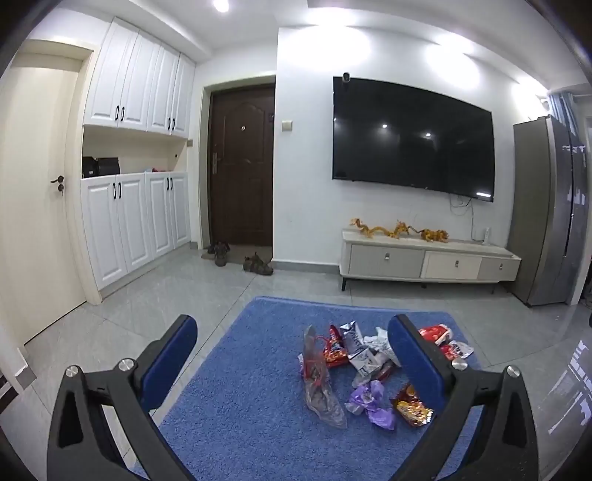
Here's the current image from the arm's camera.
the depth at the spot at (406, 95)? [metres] 1.37 metres
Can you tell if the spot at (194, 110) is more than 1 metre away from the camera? yes
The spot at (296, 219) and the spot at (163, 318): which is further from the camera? the spot at (296, 219)
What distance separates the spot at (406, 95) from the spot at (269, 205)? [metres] 1.84 metres
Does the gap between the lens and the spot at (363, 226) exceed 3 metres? no
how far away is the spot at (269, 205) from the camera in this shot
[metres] 2.54 metres
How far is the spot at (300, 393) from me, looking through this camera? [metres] 0.34 metres
